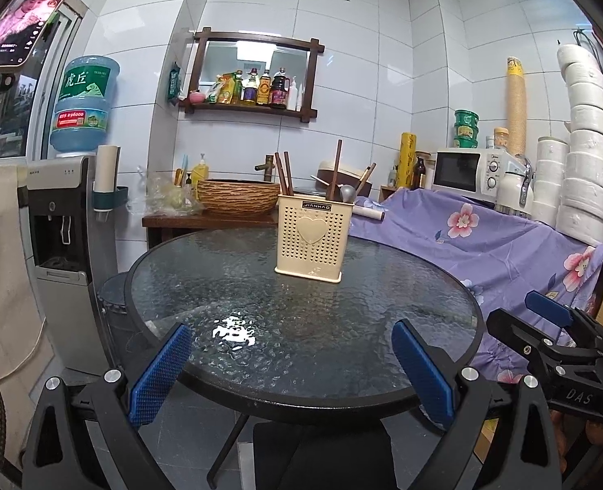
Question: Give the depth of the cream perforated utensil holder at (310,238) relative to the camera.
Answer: The range from the camera to the cream perforated utensil holder at (310,238) is 473 millimeters.

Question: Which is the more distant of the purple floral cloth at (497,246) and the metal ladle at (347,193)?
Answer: Out of the purple floral cloth at (497,246) and the metal ladle at (347,193), the one further from the camera is the purple floral cloth.

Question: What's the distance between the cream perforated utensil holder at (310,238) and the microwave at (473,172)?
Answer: The microwave at (473,172) lies at a distance from the cream perforated utensil holder at (310,238) of about 971 millimeters.

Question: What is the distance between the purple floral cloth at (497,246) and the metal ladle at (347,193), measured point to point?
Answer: The 3D distance between the purple floral cloth at (497,246) and the metal ladle at (347,193) comes to 652 millimeters.

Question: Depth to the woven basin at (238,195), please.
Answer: The distance from the camera to the woven basin at (238,195) is 968 millimeters.

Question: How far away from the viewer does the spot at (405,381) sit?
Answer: The distance between the camera and the spot at (405,381) comes out to 236 millimeters.

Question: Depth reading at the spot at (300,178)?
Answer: The z-distance from the camera to the spot at (300,178) is 1445 millimeters.

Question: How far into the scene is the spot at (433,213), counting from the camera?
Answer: Looking through the camera, the spot at (433,213) is about 1076 millimeters away.

